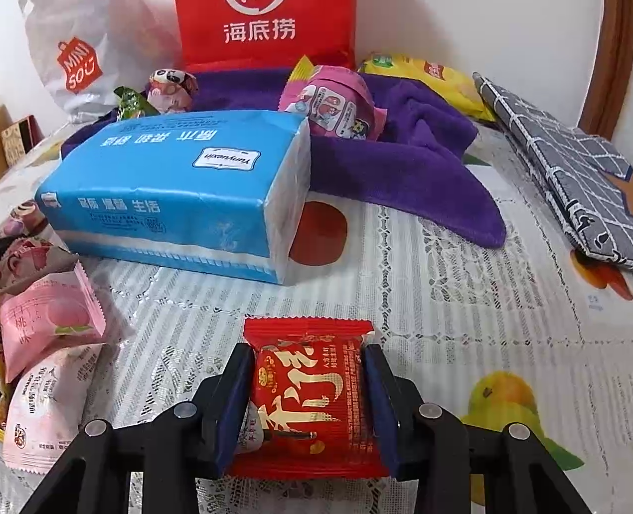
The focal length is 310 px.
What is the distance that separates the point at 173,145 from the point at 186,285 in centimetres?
7.1

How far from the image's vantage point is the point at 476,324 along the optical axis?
0.13 meters

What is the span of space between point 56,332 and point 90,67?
0.42 metres

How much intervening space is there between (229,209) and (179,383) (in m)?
0.07

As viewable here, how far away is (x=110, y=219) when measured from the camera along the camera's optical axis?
0.13 metres

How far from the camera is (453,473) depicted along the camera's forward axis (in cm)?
4.9

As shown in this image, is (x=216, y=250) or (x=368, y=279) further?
(x=368, y=279)

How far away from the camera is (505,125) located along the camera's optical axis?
0.28 meters

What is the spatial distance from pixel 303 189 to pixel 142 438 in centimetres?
14.9

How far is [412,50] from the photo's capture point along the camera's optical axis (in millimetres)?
381

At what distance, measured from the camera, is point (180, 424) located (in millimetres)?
65

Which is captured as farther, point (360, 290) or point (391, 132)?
point (391, 132)

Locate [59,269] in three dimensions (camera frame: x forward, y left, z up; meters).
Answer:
(0.141, 0.160, -0.005)

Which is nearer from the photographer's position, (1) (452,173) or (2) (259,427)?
(2) (259,427)

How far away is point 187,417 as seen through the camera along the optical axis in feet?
0.22

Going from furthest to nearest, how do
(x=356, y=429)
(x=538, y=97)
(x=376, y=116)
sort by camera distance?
(x=538, y=97) > (x=376, y=116) > (x=356, y=429)

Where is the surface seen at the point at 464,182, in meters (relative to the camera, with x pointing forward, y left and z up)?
(0.169, -0.091, 0.047)

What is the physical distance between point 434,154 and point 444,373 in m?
0.12

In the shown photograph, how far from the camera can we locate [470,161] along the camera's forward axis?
0.24 m

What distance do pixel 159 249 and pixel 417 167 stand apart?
0.15 meters

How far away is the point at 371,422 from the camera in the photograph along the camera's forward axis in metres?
0.09

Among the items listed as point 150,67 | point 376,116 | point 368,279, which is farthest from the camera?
point 150,67

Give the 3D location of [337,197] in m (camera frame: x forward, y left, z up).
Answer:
(0.198, -0.014, 0.039)
